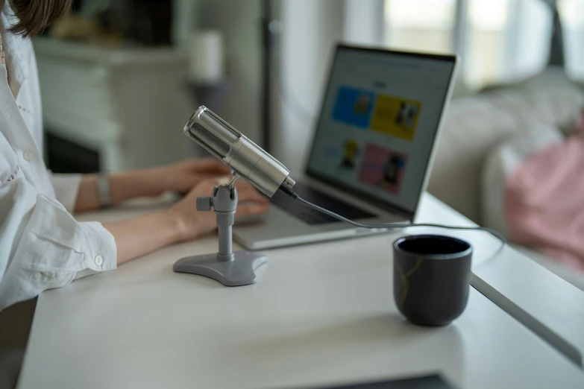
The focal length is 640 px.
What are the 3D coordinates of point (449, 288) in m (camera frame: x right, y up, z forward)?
(0.17, -0.10, 0.68)

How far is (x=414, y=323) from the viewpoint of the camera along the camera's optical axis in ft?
2.31

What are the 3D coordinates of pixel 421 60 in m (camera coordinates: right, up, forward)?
(0.22, 0.22, 1.06)

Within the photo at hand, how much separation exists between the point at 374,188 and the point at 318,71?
130 cm

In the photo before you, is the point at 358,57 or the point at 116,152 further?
the point at 116,152

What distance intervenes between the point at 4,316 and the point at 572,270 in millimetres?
1150

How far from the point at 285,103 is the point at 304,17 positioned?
0.31 meters

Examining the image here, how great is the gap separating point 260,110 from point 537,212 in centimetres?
117

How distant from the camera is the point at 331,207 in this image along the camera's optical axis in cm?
112

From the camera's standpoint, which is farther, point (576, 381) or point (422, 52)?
point (422, 52)

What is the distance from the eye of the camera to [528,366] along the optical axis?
62 cm

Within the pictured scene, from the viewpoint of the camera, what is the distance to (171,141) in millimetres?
2787

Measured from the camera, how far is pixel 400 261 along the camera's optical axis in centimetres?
69

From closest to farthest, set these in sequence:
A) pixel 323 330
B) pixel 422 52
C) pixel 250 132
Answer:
pixel 323 330 < pixel 422 52 < pixel 250 132

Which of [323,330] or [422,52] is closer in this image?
[323,330]

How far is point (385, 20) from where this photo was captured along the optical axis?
235 cm

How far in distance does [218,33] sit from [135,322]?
6.79 feet

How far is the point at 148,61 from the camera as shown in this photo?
8.46 ft

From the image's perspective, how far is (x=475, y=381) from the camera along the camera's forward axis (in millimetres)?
593

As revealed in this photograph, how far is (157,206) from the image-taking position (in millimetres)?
1152

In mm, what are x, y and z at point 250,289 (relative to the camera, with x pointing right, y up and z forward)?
(-51, -119, 797)

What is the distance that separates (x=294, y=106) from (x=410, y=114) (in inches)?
51.1

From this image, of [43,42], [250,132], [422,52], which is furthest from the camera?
[43,42]
